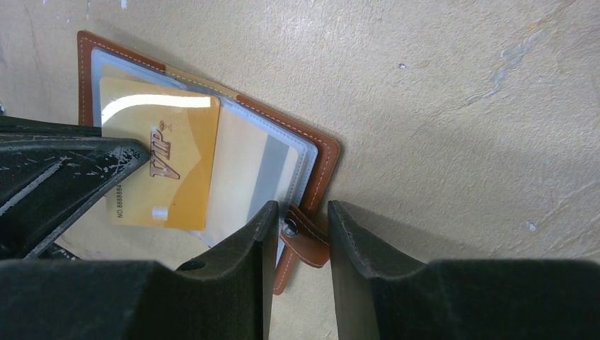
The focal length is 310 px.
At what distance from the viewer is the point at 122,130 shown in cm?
15.7

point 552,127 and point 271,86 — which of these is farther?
point 271,86

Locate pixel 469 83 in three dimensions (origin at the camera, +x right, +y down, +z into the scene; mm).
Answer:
(59, -33, 110)

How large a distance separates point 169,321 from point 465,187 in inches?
4.66

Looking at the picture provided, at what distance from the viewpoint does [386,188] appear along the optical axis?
13.8cm

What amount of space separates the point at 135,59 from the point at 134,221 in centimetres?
9.0

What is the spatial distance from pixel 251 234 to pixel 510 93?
101 millimetres

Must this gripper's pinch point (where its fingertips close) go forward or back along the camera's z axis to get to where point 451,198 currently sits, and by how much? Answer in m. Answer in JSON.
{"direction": "back", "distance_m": 0.023}

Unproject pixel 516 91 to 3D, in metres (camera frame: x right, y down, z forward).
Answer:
(0.073, -0.029, 0.105)

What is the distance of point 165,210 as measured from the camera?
177 millimetres

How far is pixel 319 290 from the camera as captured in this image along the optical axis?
0.581 feet

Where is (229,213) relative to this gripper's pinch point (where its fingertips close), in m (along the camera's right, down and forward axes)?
(-0.042, 0.007, 0.025)

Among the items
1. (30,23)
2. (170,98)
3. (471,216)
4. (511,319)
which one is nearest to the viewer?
(511,319)

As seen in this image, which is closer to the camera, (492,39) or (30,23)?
(492,39)

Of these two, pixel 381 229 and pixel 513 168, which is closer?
pixel 513 168

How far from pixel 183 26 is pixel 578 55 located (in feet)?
0.533

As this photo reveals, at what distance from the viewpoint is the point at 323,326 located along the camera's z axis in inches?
7.31

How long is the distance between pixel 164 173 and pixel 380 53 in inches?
4.91

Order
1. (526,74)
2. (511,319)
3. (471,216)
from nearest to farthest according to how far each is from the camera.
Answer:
1. (511,319)
2. (526,74)
3. (471,216)

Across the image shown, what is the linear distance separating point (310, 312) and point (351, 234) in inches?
4.31

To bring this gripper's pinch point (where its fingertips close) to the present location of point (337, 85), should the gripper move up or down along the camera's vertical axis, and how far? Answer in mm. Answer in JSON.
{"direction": "up", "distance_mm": 53}

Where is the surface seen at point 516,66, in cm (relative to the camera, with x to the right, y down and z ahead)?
(7.1, -3.7, 10.3)

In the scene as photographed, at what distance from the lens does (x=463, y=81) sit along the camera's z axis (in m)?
0.111

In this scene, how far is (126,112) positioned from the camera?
15.4 cm

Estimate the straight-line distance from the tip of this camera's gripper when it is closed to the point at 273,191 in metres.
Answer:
0.017

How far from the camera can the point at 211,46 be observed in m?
0.151

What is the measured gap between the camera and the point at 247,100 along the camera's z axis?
0.496 feet
